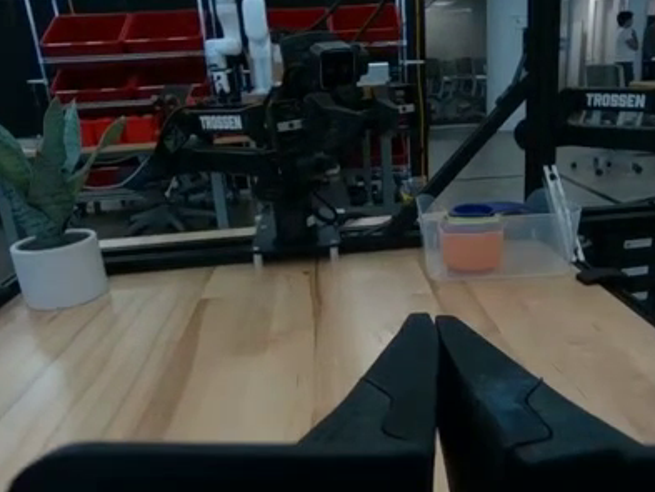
<question>What's the camera depth reading for the point at (60, 344)?</question>
<answer>Approx. 59.6 centimetres</answer>
<question>closest to cam between the point at (15, 169) and the point at (34, 130)?</question>
<answer>The point at (15, 169)</answer>
<question>How far into the scene is the point at (652, 94), counting from the camera?</question>
<answer>Approx. 71.1 centimetres</answer>
<question>Is the point at (642, 39) more than 690 centimetres from where the picture was taken?</question>
<answer>No</answer>
<question>Estimate how far from the lens the point at (27, 441) is.</question>
<answer>Approx. 43.7 centimetres</answer>
<question>How far from the camera would you say the point at (117, 162) is?</question>
<answer>Approx. 338.6 centimetres</answer>
